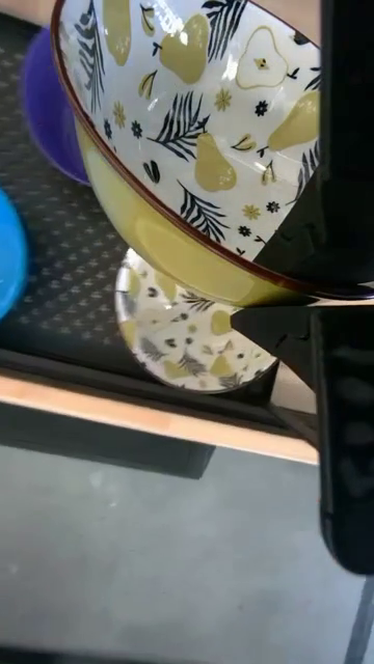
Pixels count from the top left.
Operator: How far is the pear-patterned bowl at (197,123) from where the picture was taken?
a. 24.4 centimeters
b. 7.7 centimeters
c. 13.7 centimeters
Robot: c
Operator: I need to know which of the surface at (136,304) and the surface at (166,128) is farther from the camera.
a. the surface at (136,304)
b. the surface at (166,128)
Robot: a
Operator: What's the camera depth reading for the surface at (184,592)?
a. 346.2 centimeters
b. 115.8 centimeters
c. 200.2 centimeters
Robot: b
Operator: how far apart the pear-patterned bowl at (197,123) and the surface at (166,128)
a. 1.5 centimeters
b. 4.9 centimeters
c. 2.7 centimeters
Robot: a
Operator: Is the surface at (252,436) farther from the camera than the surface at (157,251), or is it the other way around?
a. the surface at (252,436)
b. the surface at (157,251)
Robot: a
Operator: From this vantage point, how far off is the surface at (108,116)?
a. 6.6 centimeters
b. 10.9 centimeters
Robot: b
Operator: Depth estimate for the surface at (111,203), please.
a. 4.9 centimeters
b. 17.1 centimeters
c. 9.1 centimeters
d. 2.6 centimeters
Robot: c
